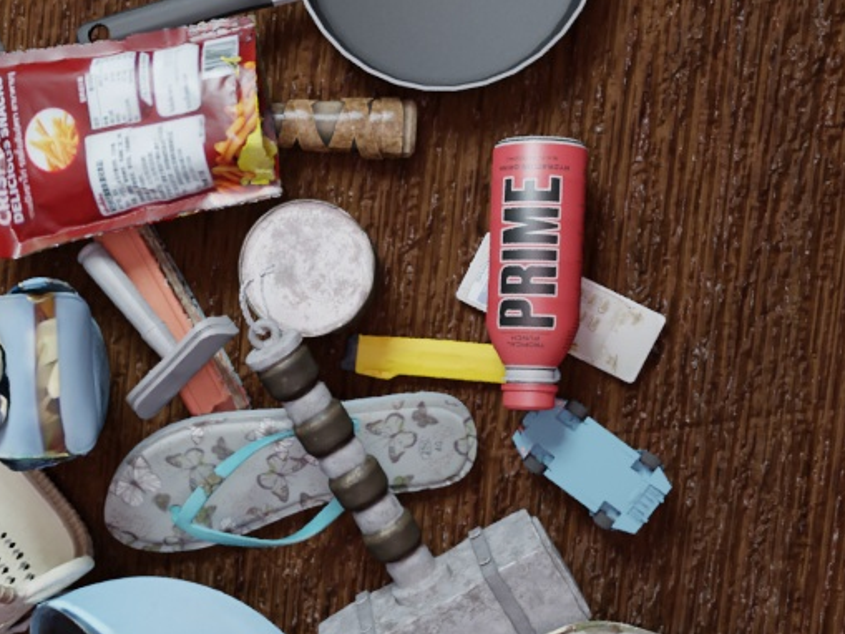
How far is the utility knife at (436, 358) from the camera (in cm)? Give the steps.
Edge pixels: (344, 359), (507, 368)
Physical size across the view ~ 11.3 cm
Apparent size = sqrt((507 - 344)**2 + (368 - 359)**2) = 163 px
Focal length ~ 1520 px
Depth = focal length * physical size / apparent size = 1520 * 11.3 / 163 = 105.4 cm
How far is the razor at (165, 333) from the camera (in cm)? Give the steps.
Edge pixels: (133, 230), (197, 414)
Physical size across the view ~ 13.3 cm
Apparent size = sqrt((197 - 133)**2 + (414 - 230)**2) = 195 px
Depth = focal length * physical size / apparent size = 1520 * 13.3 / 195 = 103.7 cm
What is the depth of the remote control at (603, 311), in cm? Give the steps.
Edge pixels: (470, 263), (650, 352)
Physical size across the view ~ 13.8 cm
Apparent size = sqrt((650 - 470)**2 + (352 - 263)**2) = 201 px
Depth = focal length * physical size / apparent size = 1520 * 13.8 / 201 = 104.4 cm
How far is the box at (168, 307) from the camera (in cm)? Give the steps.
Edge pixels: (124, 229), (223, 411)
Physical size across the view ~ 14.5 cm
Apparent size = sqrt((223 - 124)**2 + (411 - 229)**2) = 207 px
Depth = focal length * physical size / apparent size = 1520 * 14.5 / 207 = 106.5 cm
